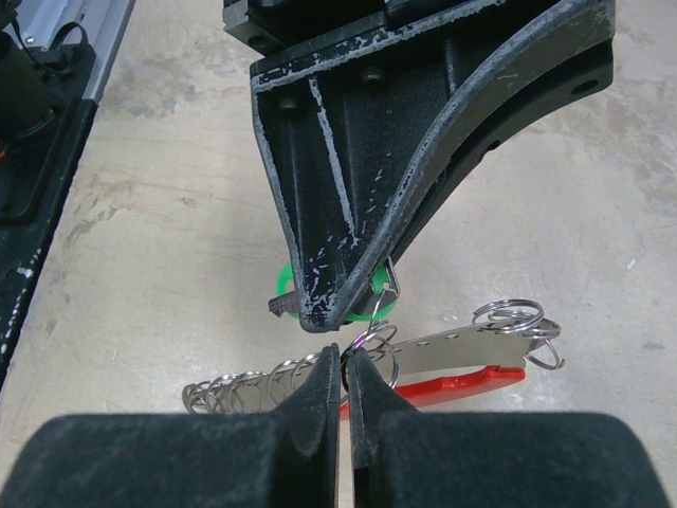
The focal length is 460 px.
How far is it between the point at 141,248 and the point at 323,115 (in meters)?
0.22

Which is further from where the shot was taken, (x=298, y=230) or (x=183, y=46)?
(x=183, y=46)

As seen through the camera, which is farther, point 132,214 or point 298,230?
point 132,214

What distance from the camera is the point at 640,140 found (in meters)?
0.33

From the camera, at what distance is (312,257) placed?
0.492 feet

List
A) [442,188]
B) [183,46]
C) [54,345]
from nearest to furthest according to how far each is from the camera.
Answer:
[442,188] < [54,345] < [183,46]

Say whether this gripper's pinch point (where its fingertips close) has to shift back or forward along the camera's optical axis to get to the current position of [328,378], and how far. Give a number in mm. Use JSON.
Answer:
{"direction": "back", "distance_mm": 35}

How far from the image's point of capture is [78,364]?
27.0 cm

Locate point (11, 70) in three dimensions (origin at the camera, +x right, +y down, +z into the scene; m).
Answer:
(-0.234, -0.131, 0.332)

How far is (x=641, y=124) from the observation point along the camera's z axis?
34.0cm

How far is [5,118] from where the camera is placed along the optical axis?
13.59 inches

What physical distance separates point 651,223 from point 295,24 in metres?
0.27

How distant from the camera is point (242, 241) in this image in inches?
12.14

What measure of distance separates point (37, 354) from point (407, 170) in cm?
26.2

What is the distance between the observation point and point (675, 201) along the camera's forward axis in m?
0.30

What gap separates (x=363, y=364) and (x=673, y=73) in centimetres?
40.5

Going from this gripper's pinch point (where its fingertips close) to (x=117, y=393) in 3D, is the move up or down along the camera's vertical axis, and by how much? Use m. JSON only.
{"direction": "down", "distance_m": 0.041}

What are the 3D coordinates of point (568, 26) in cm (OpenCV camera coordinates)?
(5.3, -5.2, 10.4)

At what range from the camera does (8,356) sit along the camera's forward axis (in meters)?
0.28

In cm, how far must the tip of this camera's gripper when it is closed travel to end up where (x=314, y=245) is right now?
4.2

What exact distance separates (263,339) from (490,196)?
0.585 ft

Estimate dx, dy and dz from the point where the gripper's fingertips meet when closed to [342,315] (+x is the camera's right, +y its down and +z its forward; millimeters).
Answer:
(0, -18, 2)

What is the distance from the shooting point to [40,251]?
1.034ft

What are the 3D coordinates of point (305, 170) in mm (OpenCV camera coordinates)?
(-11, -27, 151)

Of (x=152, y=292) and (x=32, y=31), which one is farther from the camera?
(x=32, y=31)

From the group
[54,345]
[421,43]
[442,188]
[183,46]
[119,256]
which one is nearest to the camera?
[421,43]

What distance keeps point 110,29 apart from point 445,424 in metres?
0.53
